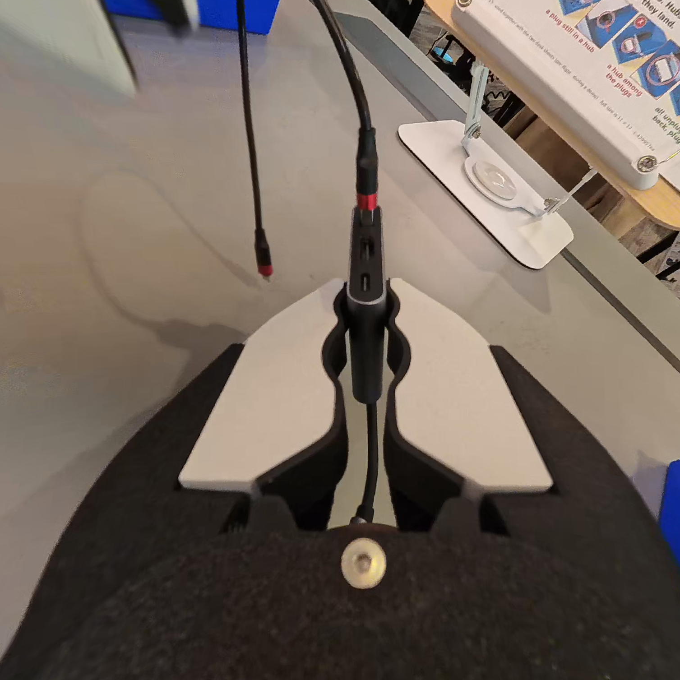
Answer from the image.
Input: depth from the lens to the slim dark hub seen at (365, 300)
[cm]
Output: around 10.2 centimeters
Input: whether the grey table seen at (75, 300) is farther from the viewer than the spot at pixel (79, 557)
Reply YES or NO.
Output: YES
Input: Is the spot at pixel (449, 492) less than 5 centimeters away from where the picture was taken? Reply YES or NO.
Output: NO
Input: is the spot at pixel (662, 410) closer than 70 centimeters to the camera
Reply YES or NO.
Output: YES
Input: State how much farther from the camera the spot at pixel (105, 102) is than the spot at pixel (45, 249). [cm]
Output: around 6.1 centimeters
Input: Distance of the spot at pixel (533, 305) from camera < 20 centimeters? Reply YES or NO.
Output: NO
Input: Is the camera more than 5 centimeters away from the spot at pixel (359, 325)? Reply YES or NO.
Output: YES
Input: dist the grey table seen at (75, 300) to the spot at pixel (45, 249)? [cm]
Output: around 3.3 centimeters
